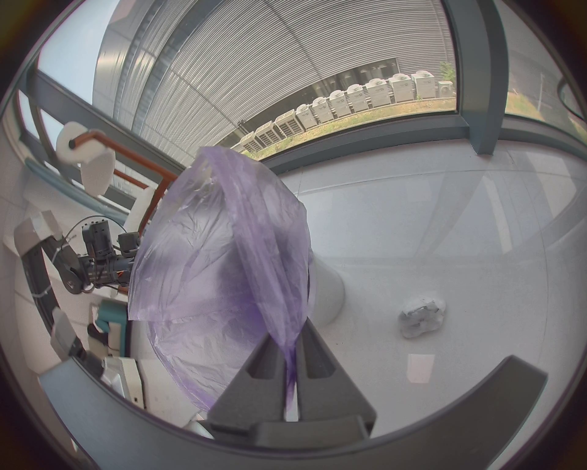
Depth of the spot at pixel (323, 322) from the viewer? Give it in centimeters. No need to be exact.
35 cm
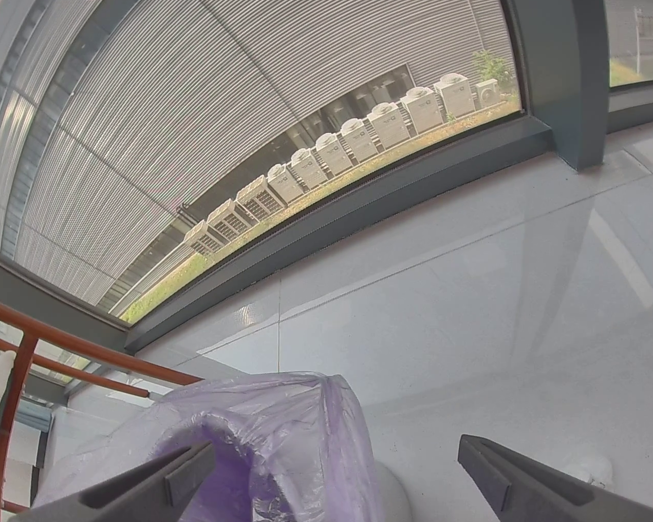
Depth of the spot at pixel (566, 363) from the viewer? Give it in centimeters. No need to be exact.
23 cm
